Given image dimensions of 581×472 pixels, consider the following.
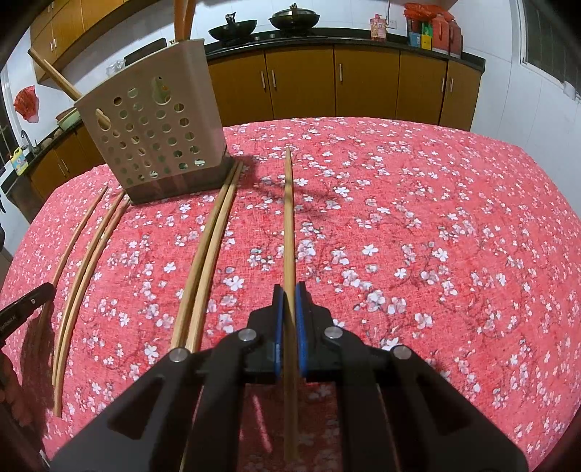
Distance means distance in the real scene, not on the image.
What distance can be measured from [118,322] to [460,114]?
196.9 cm

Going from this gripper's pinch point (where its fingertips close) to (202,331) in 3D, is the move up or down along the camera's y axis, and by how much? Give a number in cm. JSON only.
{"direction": "down", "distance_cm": 2.0}

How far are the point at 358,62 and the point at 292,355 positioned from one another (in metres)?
1.393

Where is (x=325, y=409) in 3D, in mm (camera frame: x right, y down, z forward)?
(18, 86, 85)

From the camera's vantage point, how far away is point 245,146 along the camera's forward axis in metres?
0.257

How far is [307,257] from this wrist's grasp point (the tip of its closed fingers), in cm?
3.0

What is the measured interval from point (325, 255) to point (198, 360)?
10.2 centimetres

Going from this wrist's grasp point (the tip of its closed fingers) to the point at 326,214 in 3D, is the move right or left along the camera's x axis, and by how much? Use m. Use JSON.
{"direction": "right", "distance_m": 0.027}

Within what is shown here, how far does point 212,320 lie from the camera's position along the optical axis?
12.2 centimetres

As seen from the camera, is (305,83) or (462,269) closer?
(462,269)

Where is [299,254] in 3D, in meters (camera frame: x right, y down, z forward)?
(0.007, 0.012, 0.148)

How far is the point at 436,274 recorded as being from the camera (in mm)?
125

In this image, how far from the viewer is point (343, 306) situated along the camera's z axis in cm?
12.1

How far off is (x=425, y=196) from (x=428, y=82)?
1.467 meters

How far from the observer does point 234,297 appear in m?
0.132

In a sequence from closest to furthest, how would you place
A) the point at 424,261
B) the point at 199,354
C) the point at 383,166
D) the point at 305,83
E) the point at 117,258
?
1. the point at 199,354
2. the point at 424,261
3. the point at 117,258
4. the point at 383,166
5. the point at 305,83

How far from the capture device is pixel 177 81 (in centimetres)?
12.2

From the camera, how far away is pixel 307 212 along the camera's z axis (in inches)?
6.85

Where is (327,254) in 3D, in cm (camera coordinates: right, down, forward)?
(2.5, 1.2, 14.6)

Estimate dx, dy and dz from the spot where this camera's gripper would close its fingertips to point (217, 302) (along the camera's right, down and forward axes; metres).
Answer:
(-0.046, 0.005, 0.001)

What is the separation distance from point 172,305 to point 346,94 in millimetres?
1373

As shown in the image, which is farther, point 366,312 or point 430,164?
point 430,164

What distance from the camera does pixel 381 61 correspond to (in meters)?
0.910

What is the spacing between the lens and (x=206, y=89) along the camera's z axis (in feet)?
0.497

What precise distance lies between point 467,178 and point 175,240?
311 millimetres

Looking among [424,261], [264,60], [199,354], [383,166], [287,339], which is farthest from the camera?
[264,60]
